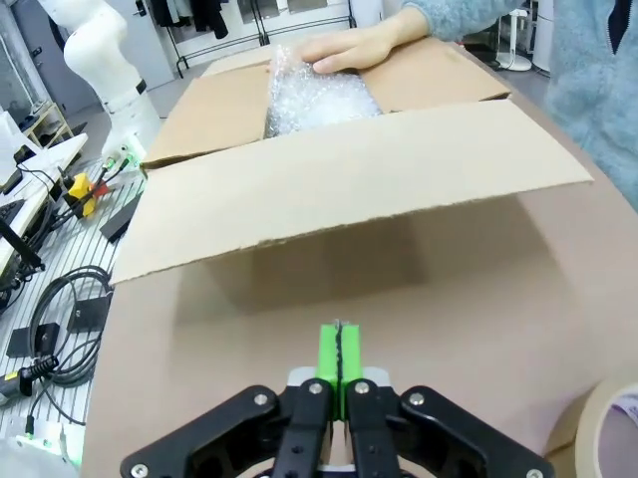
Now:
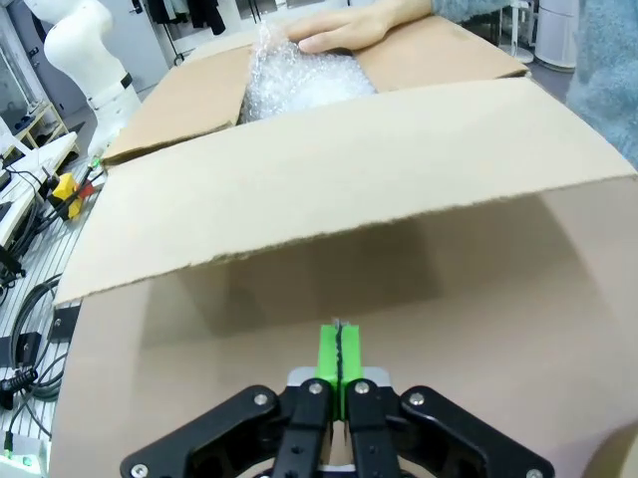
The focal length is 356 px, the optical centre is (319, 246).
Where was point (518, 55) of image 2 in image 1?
[517, 62]
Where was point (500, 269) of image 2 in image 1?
[480, 260]
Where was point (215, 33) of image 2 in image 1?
[218, 37]
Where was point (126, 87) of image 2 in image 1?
[140, 92]
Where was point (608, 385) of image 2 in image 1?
[572, 357]
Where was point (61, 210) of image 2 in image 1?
[76, 208]
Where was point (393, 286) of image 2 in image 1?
[390, 273]
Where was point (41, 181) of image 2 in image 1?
[54, 180]
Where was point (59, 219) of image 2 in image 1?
[73, 217]
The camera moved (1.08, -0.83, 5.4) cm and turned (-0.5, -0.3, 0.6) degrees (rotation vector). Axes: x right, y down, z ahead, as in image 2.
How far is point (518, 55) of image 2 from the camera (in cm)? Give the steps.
Match in image 1: (517, 62)
Lens distortion: too large to triangulate
Depth ≈ 240.2 cm
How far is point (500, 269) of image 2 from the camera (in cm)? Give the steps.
Match in image 1: (480, 260)
Lens distortion: too large to triangulate
Depth ≈ 23.8 cm
